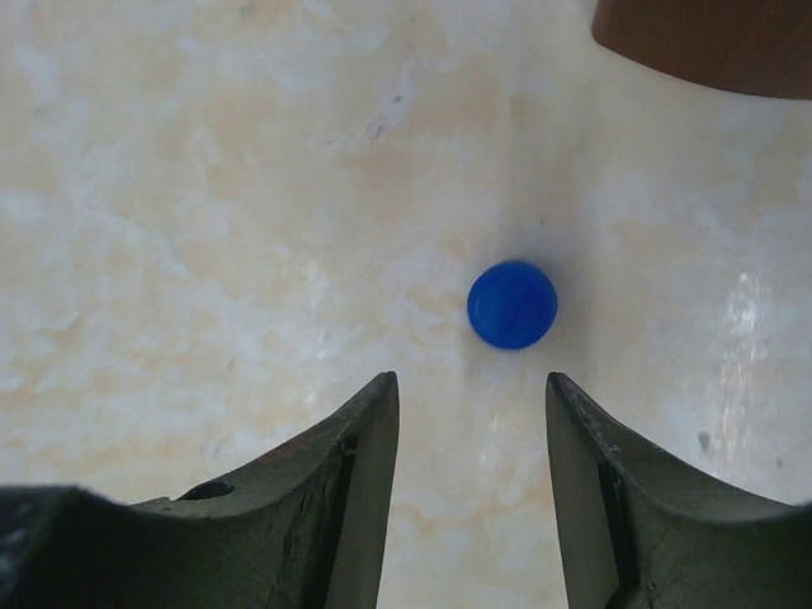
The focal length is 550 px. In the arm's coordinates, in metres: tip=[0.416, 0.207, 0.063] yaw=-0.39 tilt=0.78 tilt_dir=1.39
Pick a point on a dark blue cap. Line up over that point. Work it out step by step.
Dark blue cap: at (511, 294)
Spot straight below the gripper: (499, 354)
Error right in the image ≈ 0.005 m
Error up in the image ≈ 0.020 m
Image right, in the arm's axes = (cos(yaw), sin(yaw)) = (cos(-0.39), sin(-0.39)) = (0.925, -0.380)
Image up, in the arm's axes = (-sin(yaw), cos(yaw)) = (0.380, 0.925)
Move = error right * image right + error up * image up = 0.005 * (0.925, -0.380) + 0.020 * (0.380, 0.925) = (0.012, 0.017) m
Target = tip + move = (0.416, 0.207) + (0.012, 0.017) = (0.428, 0.224) m
Length of the move = sqrt(0.012^2 + 0.017^2) = 0.021 m
Lined up already (within 0.02 m)? 0.021 >= 0.02, so no
